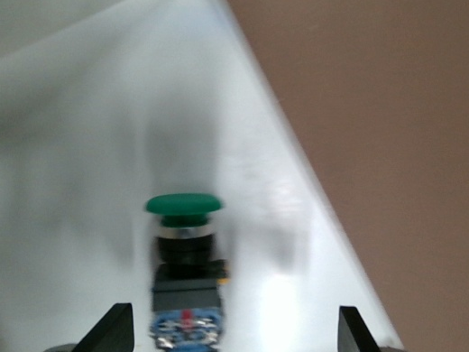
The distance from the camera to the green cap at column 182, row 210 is 19.3 cm.
